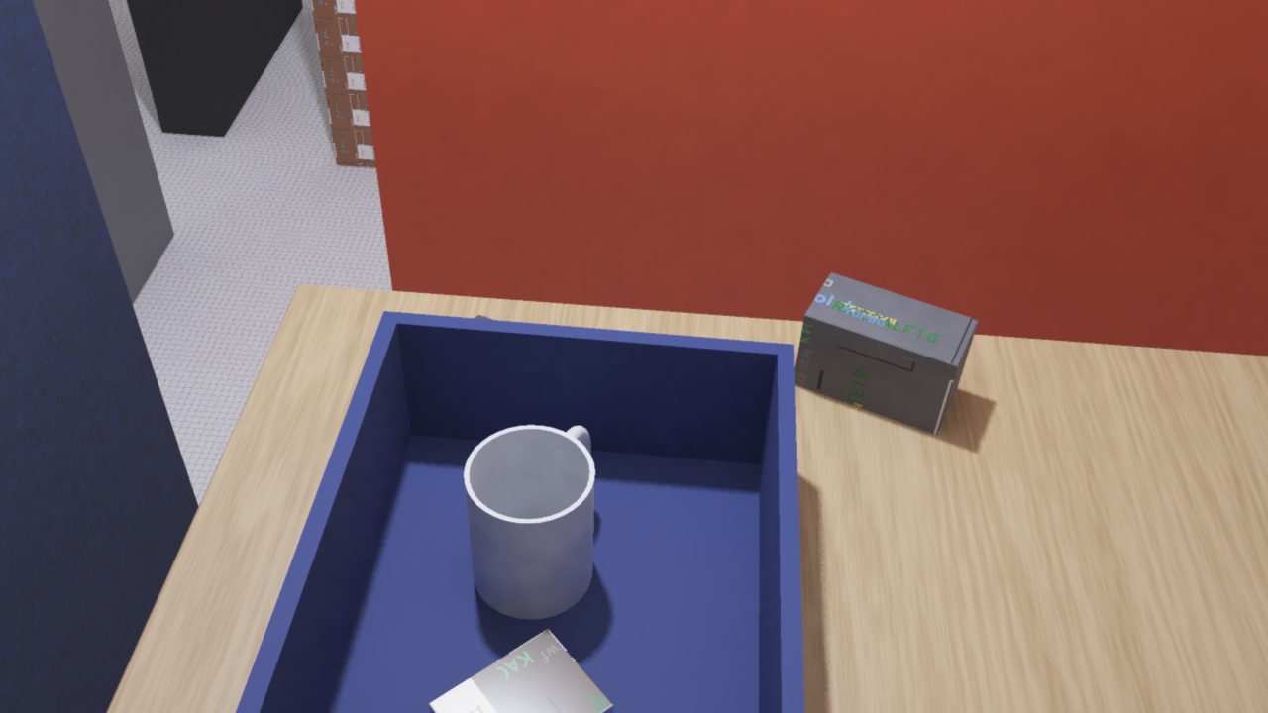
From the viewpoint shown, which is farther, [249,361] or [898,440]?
[249,361]

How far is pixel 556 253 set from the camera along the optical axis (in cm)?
141.6

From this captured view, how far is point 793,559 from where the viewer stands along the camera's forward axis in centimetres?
70.9

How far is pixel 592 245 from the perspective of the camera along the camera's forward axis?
140.4 cm

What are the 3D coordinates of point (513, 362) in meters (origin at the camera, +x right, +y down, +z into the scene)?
(-0.089, 0.005, 0.870)

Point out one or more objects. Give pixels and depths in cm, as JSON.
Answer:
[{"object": "box", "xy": [883, 352], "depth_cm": 92.9}]

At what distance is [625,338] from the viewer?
0.850 m

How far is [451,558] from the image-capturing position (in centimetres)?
84.5

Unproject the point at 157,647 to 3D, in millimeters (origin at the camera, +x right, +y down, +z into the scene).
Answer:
(-318, 194, 785)

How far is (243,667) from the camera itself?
30.56 inches

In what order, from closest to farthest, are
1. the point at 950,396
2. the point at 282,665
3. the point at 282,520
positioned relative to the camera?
the point at 282,665 < the point at 282,520 < the point at 950,396

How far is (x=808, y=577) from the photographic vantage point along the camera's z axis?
33.35 inches

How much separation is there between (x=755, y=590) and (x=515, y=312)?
1.162 feet

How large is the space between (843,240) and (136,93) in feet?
5.895

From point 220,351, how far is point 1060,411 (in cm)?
141.5

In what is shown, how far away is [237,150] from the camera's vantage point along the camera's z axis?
7.812 feet

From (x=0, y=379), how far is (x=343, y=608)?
0.356m
